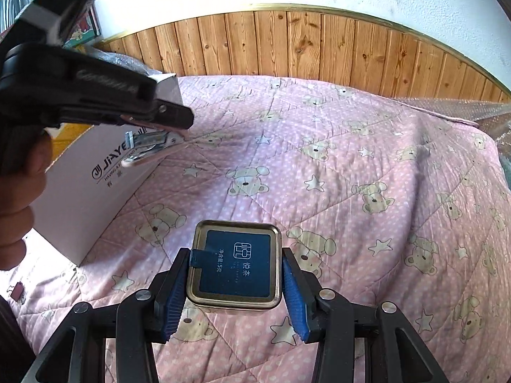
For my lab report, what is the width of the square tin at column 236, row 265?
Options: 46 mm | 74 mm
46 mm
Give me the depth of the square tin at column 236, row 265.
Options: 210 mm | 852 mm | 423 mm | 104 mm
104 mm
